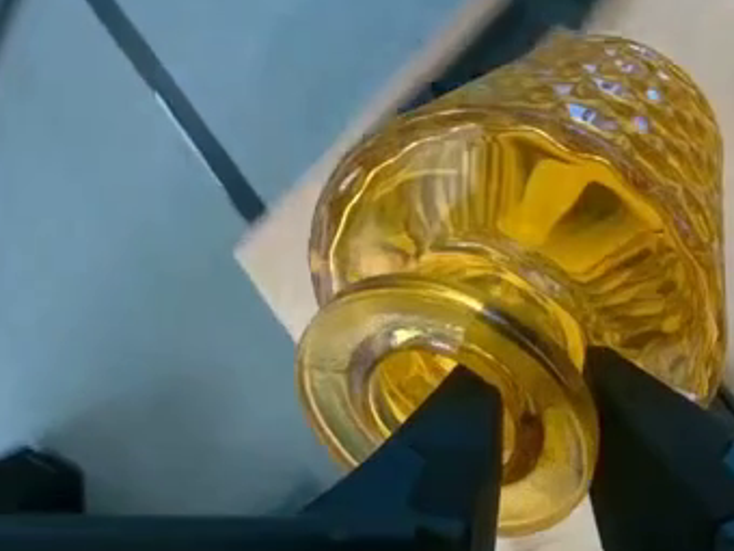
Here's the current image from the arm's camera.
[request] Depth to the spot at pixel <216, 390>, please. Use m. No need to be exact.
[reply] About 1.80m.
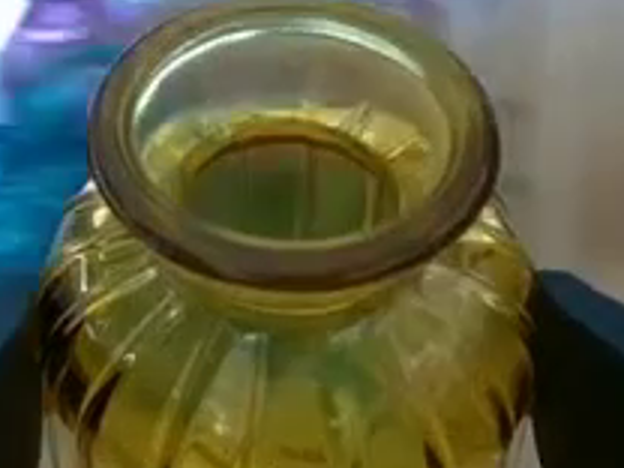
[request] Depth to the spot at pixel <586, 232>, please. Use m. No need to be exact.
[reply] About 0.43m.
